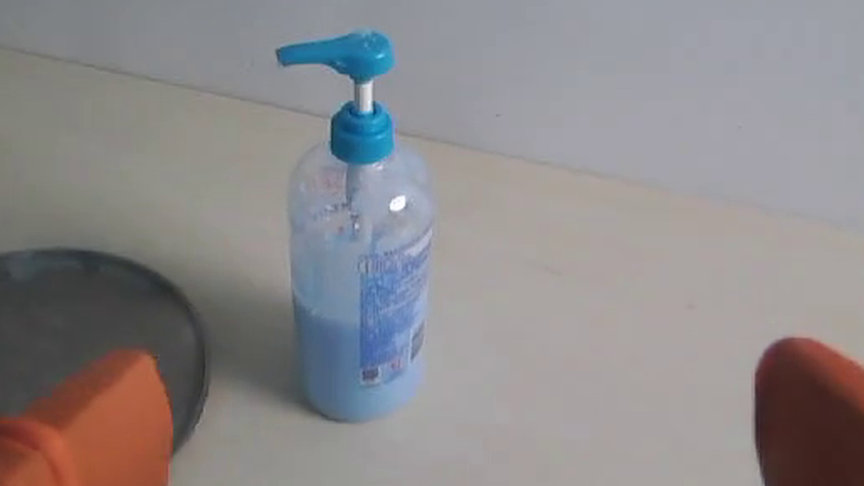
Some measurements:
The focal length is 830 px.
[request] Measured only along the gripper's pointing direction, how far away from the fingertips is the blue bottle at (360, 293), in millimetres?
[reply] 324 millimetres.
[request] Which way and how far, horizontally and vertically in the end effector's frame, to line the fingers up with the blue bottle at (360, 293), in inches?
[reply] Left by 2.1 inches, down by 6.1 inches.
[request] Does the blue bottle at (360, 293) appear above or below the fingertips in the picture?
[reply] Above.
